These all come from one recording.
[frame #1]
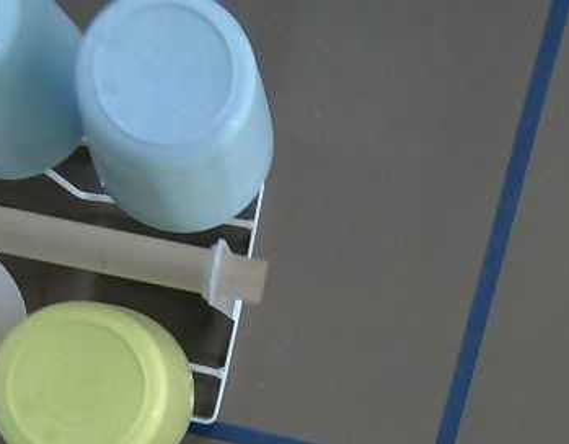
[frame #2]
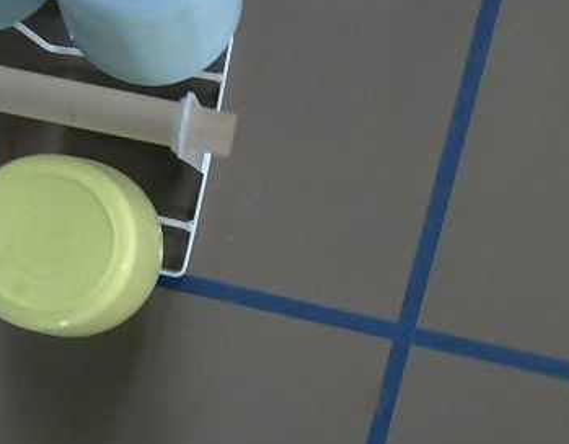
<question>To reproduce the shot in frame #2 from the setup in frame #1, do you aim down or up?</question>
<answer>down</answer>
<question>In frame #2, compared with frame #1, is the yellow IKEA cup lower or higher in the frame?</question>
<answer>higher</answer>
